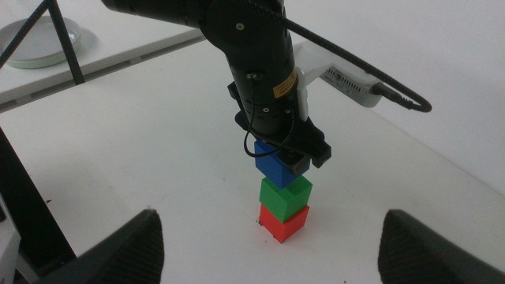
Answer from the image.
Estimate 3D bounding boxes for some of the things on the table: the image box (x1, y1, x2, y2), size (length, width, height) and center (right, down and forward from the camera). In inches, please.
- red cube: [259, 204, 309, 243]; [2.7, 1.3, 2.2]; [1.7, 4.8, 20.5] in

